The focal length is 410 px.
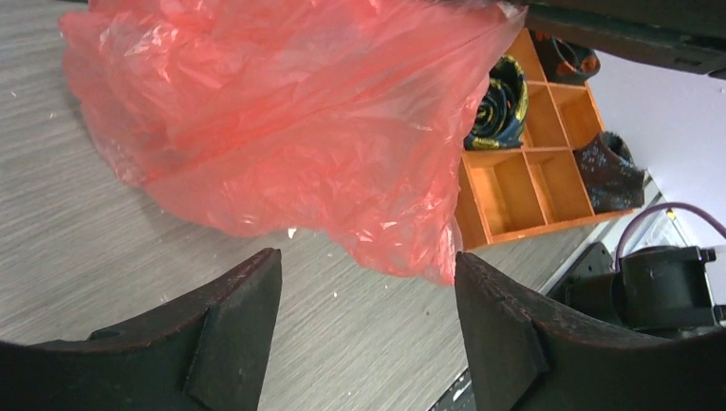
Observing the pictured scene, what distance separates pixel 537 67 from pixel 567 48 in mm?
44

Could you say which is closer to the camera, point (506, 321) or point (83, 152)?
point (506, 321)

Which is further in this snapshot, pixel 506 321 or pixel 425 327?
pixel 425 327

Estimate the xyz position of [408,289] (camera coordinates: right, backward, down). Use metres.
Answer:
(0.042, -0.374, 0.078)

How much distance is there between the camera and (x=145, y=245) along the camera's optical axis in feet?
0.95

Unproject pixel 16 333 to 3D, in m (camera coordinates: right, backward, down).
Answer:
(-0.205, -0.244, 0.076)

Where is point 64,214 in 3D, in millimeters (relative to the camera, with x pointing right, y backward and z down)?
(-197, -272, 6)

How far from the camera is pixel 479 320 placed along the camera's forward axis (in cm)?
11.4

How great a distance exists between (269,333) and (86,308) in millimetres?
196

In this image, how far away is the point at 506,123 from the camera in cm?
39.3

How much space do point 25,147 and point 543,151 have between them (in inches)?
18.36

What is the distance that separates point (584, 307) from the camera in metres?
0.42

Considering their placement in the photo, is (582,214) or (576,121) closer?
(582,214)

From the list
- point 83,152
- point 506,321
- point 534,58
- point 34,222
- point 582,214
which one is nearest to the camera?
point 506,321

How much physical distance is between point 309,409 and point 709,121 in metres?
0.62

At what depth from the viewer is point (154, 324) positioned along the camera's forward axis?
8.5cm

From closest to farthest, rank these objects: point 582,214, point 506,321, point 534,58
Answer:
point 506,321, point 582,214, point 534,58

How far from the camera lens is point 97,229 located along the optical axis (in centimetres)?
27.8

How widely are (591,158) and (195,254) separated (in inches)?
16.51

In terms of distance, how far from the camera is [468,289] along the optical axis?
127 millimetres

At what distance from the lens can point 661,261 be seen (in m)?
0.35

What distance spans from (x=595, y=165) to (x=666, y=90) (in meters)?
0.23

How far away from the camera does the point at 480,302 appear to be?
114 mm
